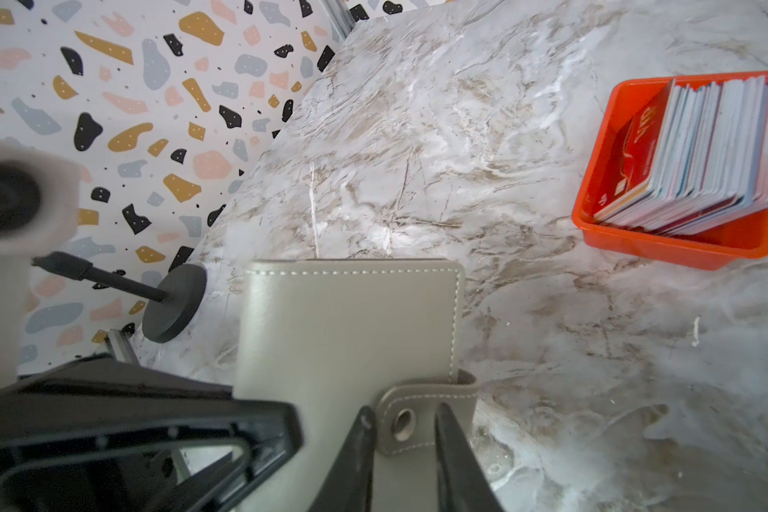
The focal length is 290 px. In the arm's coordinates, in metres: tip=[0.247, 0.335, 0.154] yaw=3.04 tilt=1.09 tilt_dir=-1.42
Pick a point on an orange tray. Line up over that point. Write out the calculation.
Orange tray: pixel (746, 237)
Spot straight below the gripper: (403, 420)
Offset right in the image ≈ 0.168 m
Offset up in the image ≈ 0.088 m
Image right, in the arm's axes = (cos(yaw), sin(yaw)) = (cos(3.04), sin(3.04)) = (-0.995, 0.101)
Image up, in the arm's axes = (-sin(yaw), cos(yaw)) = (-0.101, -0.995)
Move = offset right × image right + offset up × image up = 0.168 × (-0.995, 0.101) + 0.088 × (-0.101, -0.995) = (-0.176, -0.071) m
Target = tip + move = (0.247, 0.335) + (-0.176, -0.071) = (0.071, 0.264) m
Distance to move = √((-0.176)² + (-0.071)²) = 0.190 m
Already lined up (within 0.02 m)? 0.190 ≥ 0.02, so no
